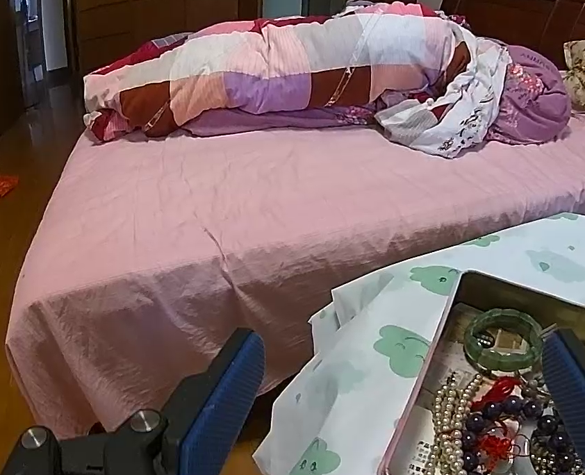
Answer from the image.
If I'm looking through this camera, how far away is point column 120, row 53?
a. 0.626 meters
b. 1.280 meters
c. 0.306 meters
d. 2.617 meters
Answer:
d
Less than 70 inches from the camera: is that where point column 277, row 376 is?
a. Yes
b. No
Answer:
a
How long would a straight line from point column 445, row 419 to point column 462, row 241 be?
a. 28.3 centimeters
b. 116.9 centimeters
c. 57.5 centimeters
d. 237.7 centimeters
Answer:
c
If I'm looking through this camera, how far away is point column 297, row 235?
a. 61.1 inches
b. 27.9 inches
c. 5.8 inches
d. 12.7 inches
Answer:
b
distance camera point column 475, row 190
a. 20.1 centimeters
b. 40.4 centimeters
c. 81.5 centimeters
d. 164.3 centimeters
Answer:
c
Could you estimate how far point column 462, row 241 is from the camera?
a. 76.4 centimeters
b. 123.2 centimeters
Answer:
a
